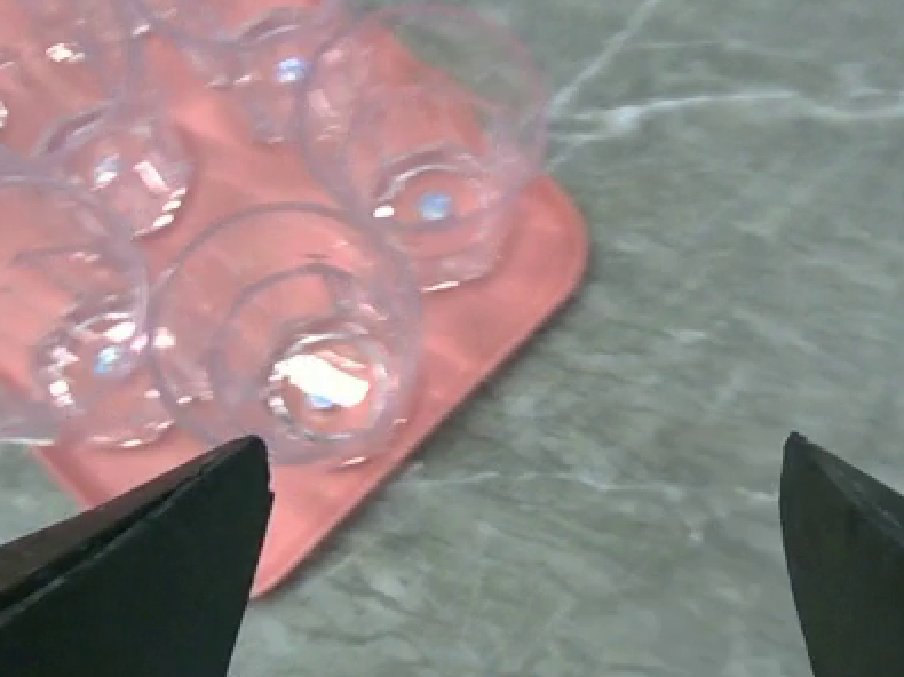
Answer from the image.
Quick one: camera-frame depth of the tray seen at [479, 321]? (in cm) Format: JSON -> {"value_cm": 37.2}
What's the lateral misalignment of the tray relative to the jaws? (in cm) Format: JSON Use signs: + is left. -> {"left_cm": 2.5}
